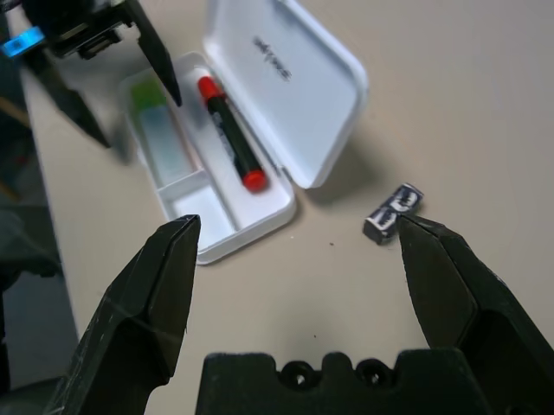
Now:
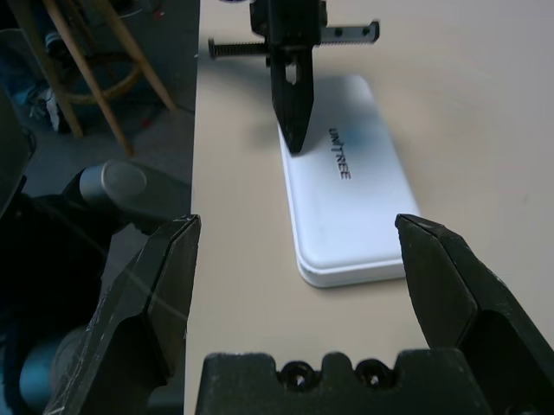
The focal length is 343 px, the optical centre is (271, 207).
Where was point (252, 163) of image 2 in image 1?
[111, 166]
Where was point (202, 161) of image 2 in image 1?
[56, 180]
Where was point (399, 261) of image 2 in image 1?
[274, 213]
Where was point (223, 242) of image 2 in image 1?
[100, 257]
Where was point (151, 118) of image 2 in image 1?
[27, 153]
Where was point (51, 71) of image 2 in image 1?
out of view
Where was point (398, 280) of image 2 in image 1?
[280, 231]
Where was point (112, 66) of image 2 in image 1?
out of view
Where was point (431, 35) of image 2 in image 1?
out of view
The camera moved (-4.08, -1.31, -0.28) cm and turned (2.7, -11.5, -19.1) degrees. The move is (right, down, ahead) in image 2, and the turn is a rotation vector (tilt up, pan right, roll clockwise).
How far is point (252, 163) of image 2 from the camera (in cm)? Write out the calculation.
In image 1: (111, 166)
Lens distortion: small
Without the rotation = (111, 166) rotated by (-2.7, 11.5, 19.1) degrees = (206, 149)
Shift in x = 206 - 252 = -46 px
Pixels from centre = 206 - 271 = -65 px
Depth = (focal length · move right - pixels from centre · move ahead) / shift = (343 · (-4.08) - (-65) · (-0.28)) / (-46) = (-1399.44 - 18.2) / (-46) = -1417.64 / (-46) = 30.8 cm
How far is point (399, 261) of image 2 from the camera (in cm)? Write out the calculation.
In image 1: (274, 213)
Lens distortion: small
Without the rotation = (274, 213) rotated by (-2.7, 11.5, 19.1) degrees = (338, 241)
Shift in x = 338 - 399 = -61 px
Pixels from centre = 338 - 271 = 67 px
Depth = (focal length · move right - pixels from centre · move ahead) / shift = (343 · (-4.08) - 67 · (-0.28)) / (-61) = (-1399.44 - (-18.76)) / (-61) = -1380.68 / (-61) = 22.6 cm
